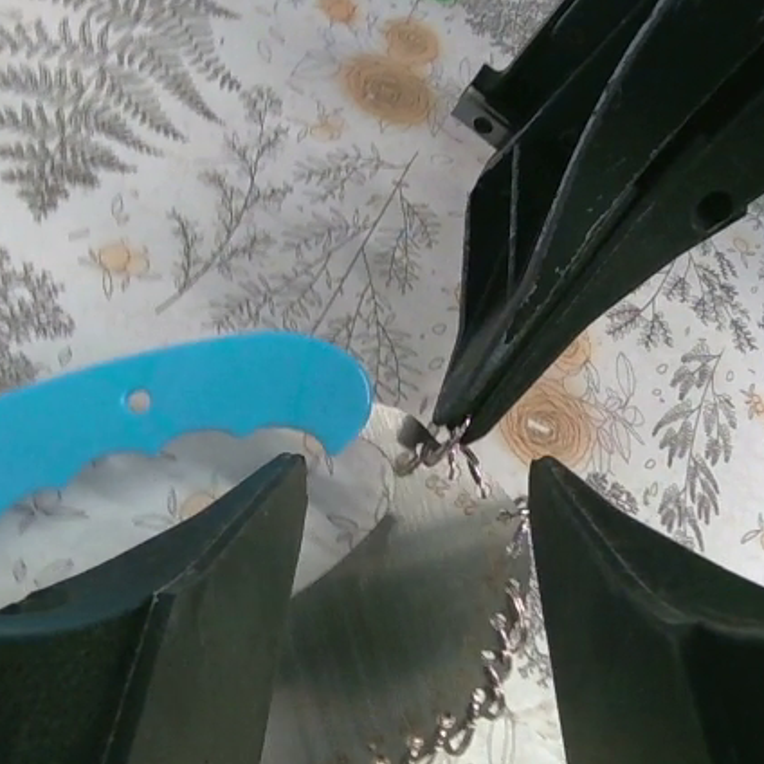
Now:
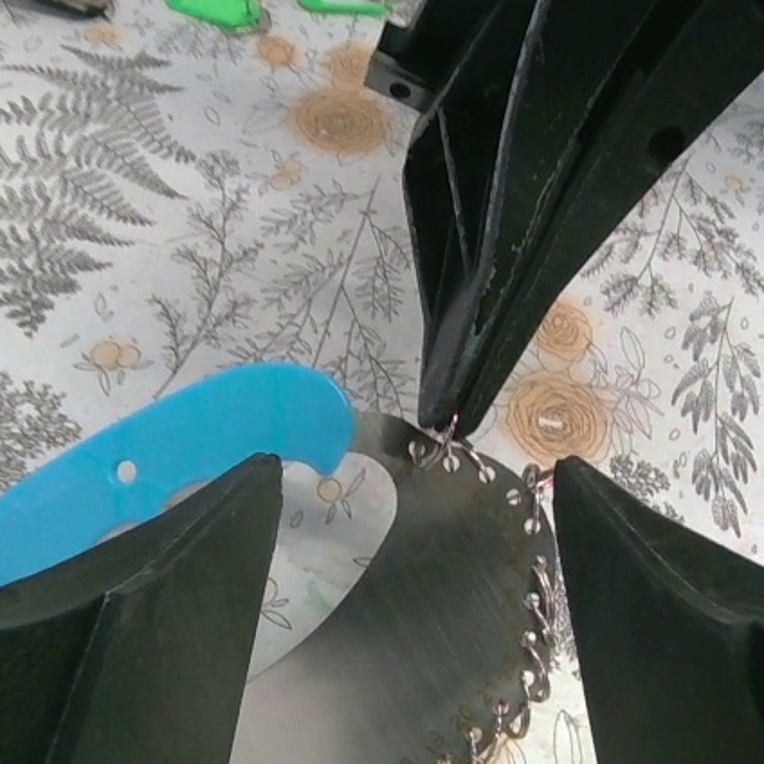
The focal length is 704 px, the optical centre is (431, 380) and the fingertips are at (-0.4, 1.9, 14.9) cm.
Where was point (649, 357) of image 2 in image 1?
[639, 386]
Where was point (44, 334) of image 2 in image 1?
[53, 221]
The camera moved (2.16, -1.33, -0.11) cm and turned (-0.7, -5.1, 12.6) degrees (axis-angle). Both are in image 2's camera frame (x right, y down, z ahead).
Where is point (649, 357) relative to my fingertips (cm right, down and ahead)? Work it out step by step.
In image 1: (639, 386)
Lens distortion: small
With the camera's turn undone = (639, 386) rotated by (0.7, 5.1, -12.6) degrees = (704, 324)
Shift in x = 704 - 649 = 55 px
Pixels from centre = 704 - 431 = 273 px
Depth = (focal length * move right - pixels from centre * move ahead) / shift = (704 * 2.16 - 273 * (-0.11)) / 55 = (1520.64 - (-30.03)) / 55 = 1550.67 / 55 = 28.2 cm
Right of the camera = (x - centre x) * depth / focal length = (649 - 431) * 28.2 / 704 = 8.7 cm
Down from the camera = (y - centre y) * depth / focal length = (357 - 380) * 28.2 / 704 = -0.9 cm
From the fingertips = (right, down, depth) - fingertips = (8.7, -0.9, 28.2) - (-0.4, 1.9, 14.9) = (9.1, -2.8, 13.3) cm
If I closed now, would that point be between the fingertips? no
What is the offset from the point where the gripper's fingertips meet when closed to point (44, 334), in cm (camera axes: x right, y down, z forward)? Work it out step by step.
In image 1: (53, 221)
Lens distortion: small
With the camera's turn undone = (53, 221) rotated by (0.7, 5.1, -12.6) degrees = (104, 295)
Shift in x = 104 - 44 = 60 px
Pixels from centre = 104 - 431 = -327 px
Depth = (focal length * move right - pixels from centre * move ahead) / shift = (704 * 2.16 - (-327) * (-0.11)) / 60 = (1520.64 - 35.97) / 60 = 1484.67 / 60 = 24.7 cm
Right of the camera = (x - centre x) * depth / focal length = (44 - 431) * 24.7 / 704 = -13.6 cm
Down from the camera = (y - centre y) * depth / focal length = (334 - 380) * 24.7 / 704 = -1.6 cm
From the fingertips = (right, down, depth) - fingertips = (-13.6, -1.6, 24.7) - (-0.4, 1.9, 14.9) = (-13.2, -3.5, 9.8) cm
If I closed now, would that point be between the fingertips? no
